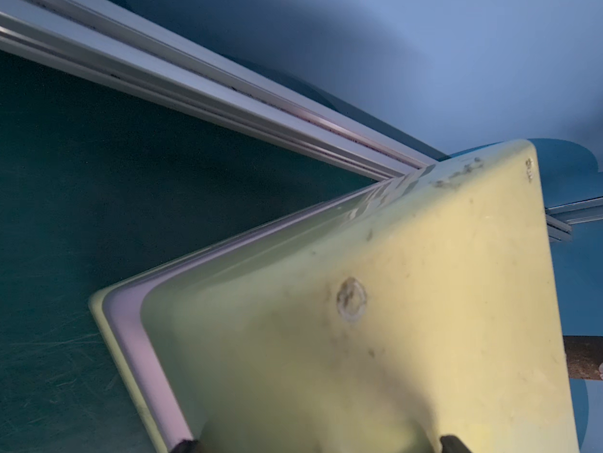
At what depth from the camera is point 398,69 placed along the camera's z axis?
11.47 inches

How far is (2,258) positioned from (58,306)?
41mm

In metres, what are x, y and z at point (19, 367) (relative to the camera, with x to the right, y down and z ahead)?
(-0.177, 0.084, 0.212)

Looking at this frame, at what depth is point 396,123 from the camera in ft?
1.210

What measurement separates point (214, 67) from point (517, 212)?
0.633 feet

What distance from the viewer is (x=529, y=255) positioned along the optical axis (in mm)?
137

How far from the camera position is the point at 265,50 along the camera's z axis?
0.276 metres

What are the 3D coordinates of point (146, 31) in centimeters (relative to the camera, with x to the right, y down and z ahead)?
(-8.7, -10.3, 19.8)

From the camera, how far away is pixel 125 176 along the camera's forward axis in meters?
0.262

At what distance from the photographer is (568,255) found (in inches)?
25.16

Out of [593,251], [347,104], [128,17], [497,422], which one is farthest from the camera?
[593,251]

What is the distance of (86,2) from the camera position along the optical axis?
0.185m

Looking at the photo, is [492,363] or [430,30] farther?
[430,30]

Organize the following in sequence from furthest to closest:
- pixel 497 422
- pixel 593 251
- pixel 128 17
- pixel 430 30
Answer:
pixel 593 251
pixel 430 30
pixel 128 17
pixel 497 422

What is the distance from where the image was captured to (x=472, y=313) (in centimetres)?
10.7

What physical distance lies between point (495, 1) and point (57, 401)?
39.1 centimetres

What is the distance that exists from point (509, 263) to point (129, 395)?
263 millimetres

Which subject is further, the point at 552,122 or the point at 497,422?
the point at 552,122

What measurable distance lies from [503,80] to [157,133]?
1.027ft

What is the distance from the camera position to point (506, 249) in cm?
12.5

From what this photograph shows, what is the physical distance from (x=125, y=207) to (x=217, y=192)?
74 millimetres

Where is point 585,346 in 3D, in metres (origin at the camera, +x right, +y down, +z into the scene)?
(0.343, 0.135, 0.360)

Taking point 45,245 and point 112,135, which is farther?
point 112,135
